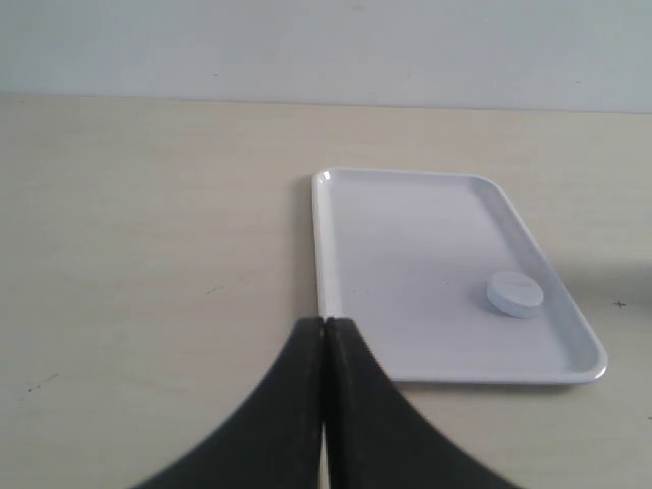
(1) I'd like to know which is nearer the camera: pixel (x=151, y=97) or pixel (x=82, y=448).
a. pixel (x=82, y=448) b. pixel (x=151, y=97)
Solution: a. pixel (x=82, y=448)
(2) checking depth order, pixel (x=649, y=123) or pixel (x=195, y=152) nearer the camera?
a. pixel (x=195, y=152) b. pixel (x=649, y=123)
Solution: a. pixel (x=195, y=152)
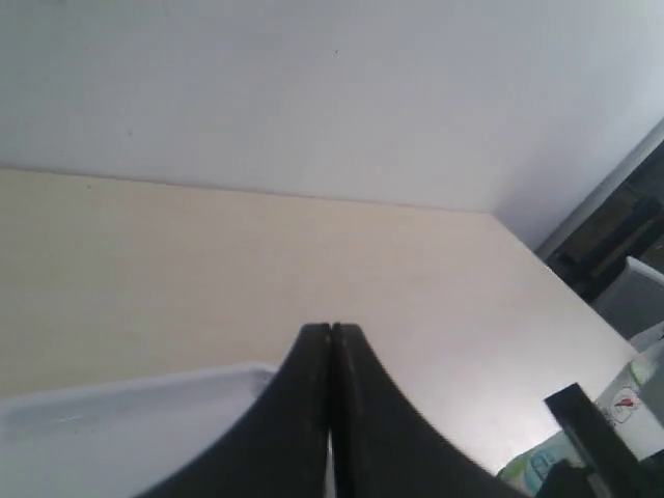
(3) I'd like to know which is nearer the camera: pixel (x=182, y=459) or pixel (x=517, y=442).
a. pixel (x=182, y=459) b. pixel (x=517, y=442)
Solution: a. pixel (x=182, y=459)
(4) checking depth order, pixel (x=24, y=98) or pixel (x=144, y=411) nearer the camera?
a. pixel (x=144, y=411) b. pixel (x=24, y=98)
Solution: a. pixel (x=144, y=411)
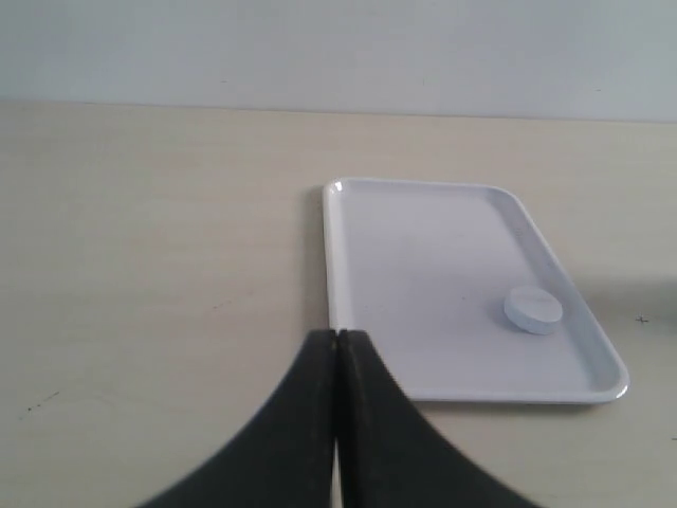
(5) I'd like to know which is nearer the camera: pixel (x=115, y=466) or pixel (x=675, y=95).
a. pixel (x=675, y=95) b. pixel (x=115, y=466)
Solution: b. pixel (x=115, y=466)
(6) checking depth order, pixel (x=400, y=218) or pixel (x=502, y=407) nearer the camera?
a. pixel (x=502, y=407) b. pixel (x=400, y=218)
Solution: a. pixel (x=502, y=407)
